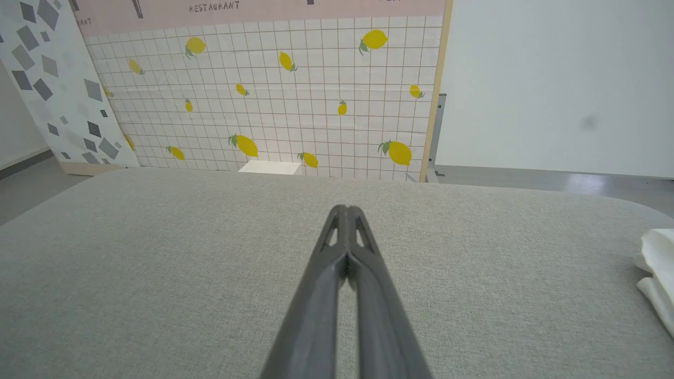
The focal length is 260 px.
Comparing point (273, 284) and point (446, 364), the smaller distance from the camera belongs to point (446, 364).
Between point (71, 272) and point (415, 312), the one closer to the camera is point (415, 312).
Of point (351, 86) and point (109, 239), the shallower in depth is point (109, 239).
